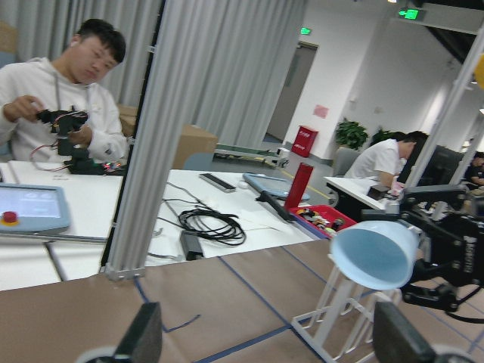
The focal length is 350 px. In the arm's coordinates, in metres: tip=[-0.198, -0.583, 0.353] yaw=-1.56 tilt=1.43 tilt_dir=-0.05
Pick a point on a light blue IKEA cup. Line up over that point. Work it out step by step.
Light blue IKEA cup: at (373, 252)
Spot straight below the gripper: below the image
Offset right in the image ≈ 0.169 m
Offset up in the image ≈ 0.248 m
Image right, in the arm's axes = (cos(yaw), sin(yaw)) = (cos(-1.56), sin(-1.56)) = (0.011, -1.000)
Image up, in the arm's axes = (-sin(yaw), cos(yaw)) = (1.000, 0.011)
Move = offset right × image right + offset up × image up = 0.169 × (0.011, -1.000) + 0.248 × (1.000, 0.011) = (0.250, -0.166) m
New position = tip + move = (-0.198, -0.583) + (0.250, -0.166) = (0.052, -0.749) m
Distance to move = √(0.250² + (-0.166)²) = 0.300 m
Lined up already (within 0.02 m)? 0.300 ≥ 0.02, so no
